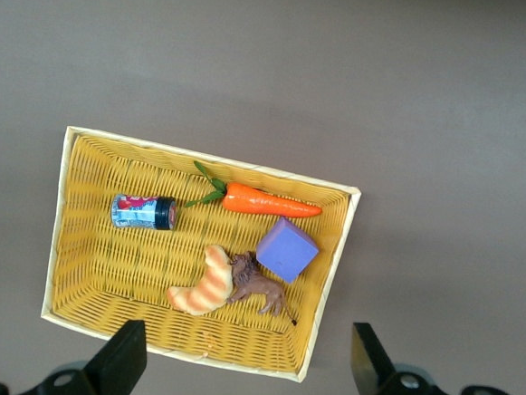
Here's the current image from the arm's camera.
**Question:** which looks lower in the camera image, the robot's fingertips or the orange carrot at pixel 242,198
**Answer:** The robot's fingertips.

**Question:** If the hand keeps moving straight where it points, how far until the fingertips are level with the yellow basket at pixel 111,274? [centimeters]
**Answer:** Approximately 36.6 centimeters.

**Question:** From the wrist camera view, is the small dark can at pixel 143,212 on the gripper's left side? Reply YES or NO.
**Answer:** YES.

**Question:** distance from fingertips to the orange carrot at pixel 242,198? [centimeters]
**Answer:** Approximately 33.1 centimeters.

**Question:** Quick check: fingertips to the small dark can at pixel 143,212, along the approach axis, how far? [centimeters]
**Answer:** Approximately 31.3 centimeters.

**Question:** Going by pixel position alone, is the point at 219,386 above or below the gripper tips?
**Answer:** Below.

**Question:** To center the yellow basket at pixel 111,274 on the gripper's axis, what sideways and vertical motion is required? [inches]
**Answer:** Left: 9.4 inches, then down: 3.7 inches.

